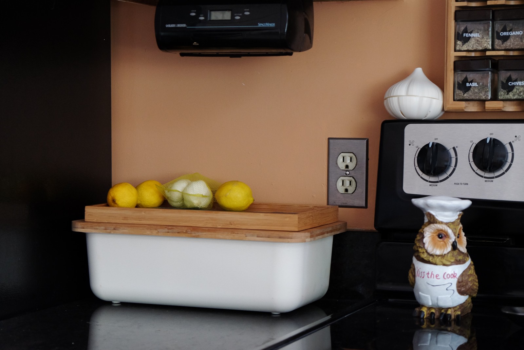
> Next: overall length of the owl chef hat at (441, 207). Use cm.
I make the owl chef hat at (441, 207) about 8.0 centimeters.
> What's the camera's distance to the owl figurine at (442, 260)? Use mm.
Its depth is about 1167 millimeters.
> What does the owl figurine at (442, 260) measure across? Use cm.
I'd estimate 8.0 centimeters.
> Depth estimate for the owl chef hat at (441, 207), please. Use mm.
Depth: 1161 millimeters.
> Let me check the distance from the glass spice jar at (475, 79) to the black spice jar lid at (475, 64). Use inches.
Straight line: 0.9 inches.
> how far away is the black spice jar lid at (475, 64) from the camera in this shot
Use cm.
It's 128.7 centimeters away.
